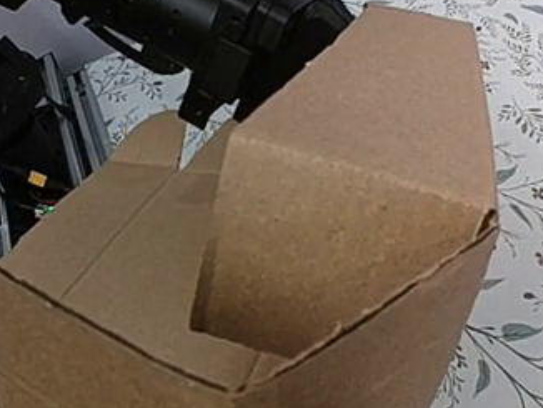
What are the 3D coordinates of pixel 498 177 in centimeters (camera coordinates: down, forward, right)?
(-2.1, 45.5, 19.2)

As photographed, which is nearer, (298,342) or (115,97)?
(298,342)

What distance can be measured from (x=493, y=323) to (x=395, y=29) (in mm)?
259

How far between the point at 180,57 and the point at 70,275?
0.114 m

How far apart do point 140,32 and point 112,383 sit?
220 millimetres

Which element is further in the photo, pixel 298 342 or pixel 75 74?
pixel 75 74

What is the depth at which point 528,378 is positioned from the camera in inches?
13.71

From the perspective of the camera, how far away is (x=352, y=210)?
9.6 centimetres

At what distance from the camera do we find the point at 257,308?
4.16 inches

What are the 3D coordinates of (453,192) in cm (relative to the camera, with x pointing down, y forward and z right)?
(-0.2, 9.3, 3.1)

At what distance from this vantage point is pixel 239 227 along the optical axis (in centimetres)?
10.1

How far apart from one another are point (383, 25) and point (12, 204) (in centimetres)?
41.7

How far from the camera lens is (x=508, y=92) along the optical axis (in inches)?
20.21

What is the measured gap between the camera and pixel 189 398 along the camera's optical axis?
0.213 ft

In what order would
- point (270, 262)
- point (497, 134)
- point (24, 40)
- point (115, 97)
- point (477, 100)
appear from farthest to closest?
point (24, 40)
point (115, 97)
point (497, 134)
point (477, 100)
point (270, 262)

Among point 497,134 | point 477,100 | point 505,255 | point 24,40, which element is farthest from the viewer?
point 24,40

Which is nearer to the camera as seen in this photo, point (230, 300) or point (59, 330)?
point (59, 330)

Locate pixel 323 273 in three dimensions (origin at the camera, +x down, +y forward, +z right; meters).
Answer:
(0.012, 0.101, 0.009)

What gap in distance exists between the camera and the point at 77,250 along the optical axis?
0.256 metres

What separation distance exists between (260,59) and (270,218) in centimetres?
15.0

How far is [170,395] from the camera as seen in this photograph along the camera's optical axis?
66 mm

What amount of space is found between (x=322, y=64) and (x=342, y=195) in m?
0.060

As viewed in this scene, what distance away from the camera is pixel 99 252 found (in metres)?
0.255
